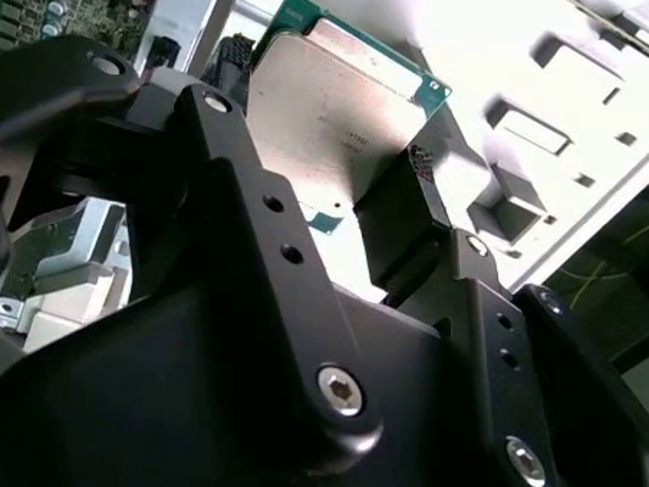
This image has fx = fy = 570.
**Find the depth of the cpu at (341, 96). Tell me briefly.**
Depth: 14.9 cm.

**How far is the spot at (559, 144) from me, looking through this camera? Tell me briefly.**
About 40.9 cm.

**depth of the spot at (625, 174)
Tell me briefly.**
Roughly 44.4 cm.

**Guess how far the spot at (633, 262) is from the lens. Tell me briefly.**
167.5 cm, roughly.

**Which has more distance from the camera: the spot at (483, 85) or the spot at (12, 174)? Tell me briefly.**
The farther one is the spot at (483, 85).

